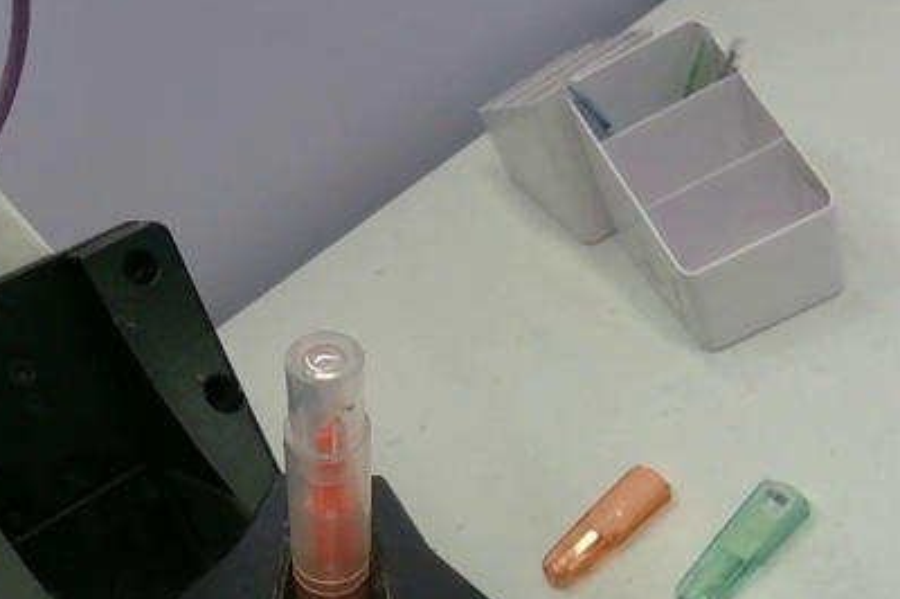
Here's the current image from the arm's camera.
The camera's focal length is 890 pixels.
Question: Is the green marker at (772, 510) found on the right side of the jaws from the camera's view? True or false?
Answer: true

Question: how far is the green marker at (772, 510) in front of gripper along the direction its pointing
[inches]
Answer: 6.0 inches

